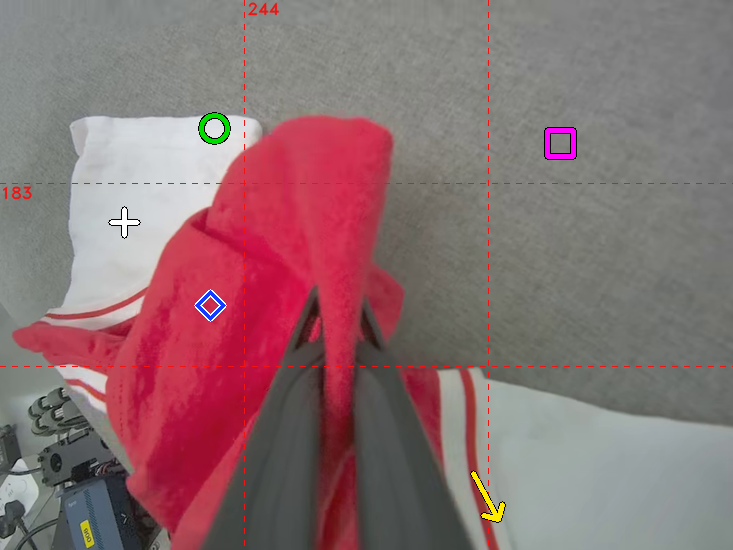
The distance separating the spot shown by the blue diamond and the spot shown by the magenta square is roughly 0.145 m.
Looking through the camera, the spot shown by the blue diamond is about 0.134 m away.
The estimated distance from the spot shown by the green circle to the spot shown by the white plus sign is 0.076 m.
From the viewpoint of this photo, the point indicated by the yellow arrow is 0.139 m away.
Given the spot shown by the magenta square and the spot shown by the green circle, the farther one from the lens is the spot shown by the green circle.
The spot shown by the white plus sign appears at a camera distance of 0.200 m.
